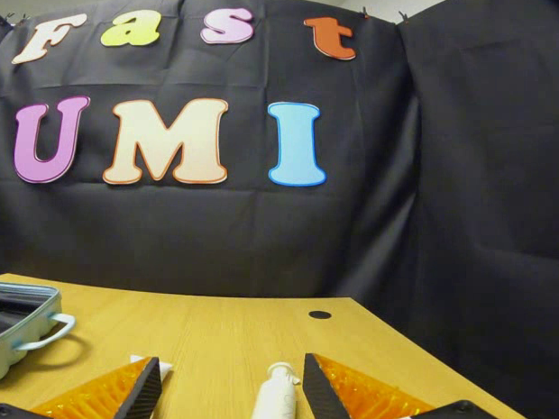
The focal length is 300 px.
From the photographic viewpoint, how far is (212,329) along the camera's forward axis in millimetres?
535

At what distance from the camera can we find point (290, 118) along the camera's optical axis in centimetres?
93.4

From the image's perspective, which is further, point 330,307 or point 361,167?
point 361,167

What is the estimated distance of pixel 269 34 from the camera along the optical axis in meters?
0.96

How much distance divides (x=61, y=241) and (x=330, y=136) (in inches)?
38.51

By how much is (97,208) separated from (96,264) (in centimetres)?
20.2

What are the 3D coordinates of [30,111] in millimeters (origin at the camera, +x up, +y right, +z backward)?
(439, -851, -666)

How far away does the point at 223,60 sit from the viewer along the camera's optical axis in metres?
0.91

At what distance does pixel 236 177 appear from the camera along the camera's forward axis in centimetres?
87.4

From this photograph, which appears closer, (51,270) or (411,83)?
(51,270)

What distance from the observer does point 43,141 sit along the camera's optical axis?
0.69 m

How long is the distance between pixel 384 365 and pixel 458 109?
0.93 meters

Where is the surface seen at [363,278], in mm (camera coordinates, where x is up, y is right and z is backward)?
(-264, 300, -942)

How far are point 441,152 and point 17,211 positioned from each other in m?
1.47

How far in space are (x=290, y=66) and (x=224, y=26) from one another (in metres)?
0.35

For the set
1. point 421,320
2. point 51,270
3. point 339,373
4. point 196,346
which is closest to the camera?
point 339,373

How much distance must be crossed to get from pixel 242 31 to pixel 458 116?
0.88 m

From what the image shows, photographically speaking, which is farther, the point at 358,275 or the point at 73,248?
the point at 358,275

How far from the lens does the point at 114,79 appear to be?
78.6 cm

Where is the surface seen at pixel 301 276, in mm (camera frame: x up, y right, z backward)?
(-239, 74, -893)

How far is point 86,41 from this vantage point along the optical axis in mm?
751

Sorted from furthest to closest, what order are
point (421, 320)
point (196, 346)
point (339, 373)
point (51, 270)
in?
1. point (421, 320)
2. point (51, 270)
3. point (196, 346)
4. point (339, 373)

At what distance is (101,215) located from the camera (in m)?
0.76
